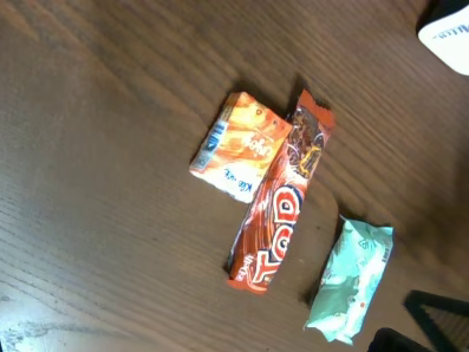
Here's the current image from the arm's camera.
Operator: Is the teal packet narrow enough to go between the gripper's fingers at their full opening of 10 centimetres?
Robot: Yes
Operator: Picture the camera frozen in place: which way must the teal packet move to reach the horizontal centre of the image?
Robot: Left
